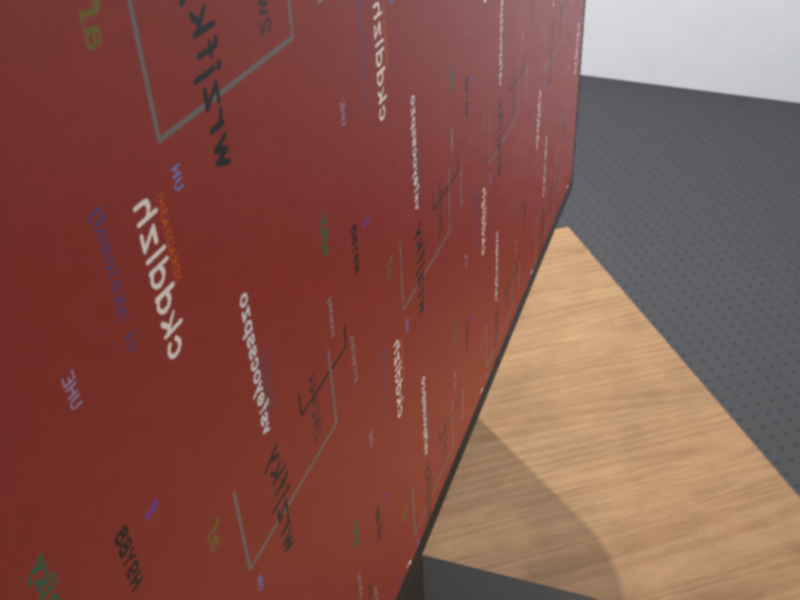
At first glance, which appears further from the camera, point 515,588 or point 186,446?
point 515,588

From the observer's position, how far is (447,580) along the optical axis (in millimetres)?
495

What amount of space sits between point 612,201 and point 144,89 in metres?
2.667

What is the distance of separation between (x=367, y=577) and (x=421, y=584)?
121 mm

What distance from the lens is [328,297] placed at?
208 mm

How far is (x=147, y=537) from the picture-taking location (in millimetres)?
149

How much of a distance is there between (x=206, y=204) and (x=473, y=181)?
0.182 metres

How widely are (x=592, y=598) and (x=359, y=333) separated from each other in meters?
0.312

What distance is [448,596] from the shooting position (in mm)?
486

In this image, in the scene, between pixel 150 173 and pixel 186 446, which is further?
pixel 186 446

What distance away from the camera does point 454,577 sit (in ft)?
1.628

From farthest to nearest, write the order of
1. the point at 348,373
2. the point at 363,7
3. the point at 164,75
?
the point at 348,373
the point at 363,7
the point at 164,75

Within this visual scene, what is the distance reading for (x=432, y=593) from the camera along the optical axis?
48.8cm

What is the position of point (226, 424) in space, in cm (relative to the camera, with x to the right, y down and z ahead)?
(-3.2, 2.3, 16.9)

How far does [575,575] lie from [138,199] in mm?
434

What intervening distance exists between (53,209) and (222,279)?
4.7 centimetres

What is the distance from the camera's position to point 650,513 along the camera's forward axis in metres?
0.542

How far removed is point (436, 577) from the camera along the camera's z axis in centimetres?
49.7

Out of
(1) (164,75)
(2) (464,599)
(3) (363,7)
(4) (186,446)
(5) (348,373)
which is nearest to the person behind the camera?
(1) (164,75)

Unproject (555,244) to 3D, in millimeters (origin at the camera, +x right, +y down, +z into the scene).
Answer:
(137, -49, 798)

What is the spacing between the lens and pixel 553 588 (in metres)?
0.487

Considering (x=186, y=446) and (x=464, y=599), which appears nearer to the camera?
(x=186, y=446)

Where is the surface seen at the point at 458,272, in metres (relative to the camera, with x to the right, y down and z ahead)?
(0.021, -0.010, 0.321)
